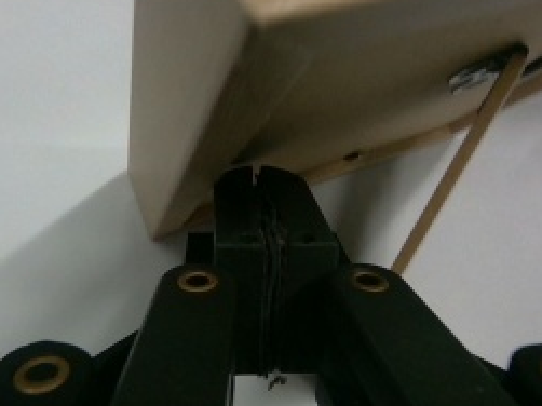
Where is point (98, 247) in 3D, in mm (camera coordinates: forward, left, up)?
(141, 54, -14)

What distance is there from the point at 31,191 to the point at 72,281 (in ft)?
0.12

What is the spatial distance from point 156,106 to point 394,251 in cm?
10.0

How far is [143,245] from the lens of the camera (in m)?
0.14

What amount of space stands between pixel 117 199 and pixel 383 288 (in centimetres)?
10.3

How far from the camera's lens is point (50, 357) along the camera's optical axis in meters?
0.06

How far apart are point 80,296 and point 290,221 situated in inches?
3.11

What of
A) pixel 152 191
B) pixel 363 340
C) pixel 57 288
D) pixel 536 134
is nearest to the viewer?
pixel 363 340

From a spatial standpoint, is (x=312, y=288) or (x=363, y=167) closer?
(x=312, y=288)

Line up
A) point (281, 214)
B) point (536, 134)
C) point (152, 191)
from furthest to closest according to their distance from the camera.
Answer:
point (536, 134), point (152, 191), point (281, 214)

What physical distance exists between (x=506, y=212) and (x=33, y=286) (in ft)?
0.51

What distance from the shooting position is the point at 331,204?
0.16m

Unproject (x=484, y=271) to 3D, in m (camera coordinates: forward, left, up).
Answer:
(0.155, -0.066, -0.021)

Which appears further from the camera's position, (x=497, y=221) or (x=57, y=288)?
(x=497, y=221)

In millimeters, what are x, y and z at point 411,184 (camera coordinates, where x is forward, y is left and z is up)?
(170, -48, 6)

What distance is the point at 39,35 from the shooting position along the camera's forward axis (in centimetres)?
18.9

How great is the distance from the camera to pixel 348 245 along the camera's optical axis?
154 millimetres

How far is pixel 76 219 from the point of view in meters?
0.14

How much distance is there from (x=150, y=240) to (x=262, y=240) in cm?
7.4

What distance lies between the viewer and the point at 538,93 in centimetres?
20.3

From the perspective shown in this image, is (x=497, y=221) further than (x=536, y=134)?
No

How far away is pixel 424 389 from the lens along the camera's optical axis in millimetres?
54

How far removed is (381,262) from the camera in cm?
15.2
